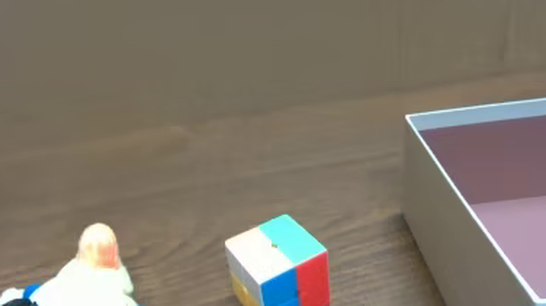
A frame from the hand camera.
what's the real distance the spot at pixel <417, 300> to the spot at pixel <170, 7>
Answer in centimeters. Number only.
41.1
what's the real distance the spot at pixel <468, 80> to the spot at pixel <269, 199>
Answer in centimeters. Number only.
35.7
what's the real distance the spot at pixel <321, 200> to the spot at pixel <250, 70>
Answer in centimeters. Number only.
23.3
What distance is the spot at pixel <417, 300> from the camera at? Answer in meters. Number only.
0.310
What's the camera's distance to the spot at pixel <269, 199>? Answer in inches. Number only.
17.0
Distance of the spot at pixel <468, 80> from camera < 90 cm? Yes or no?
Yes
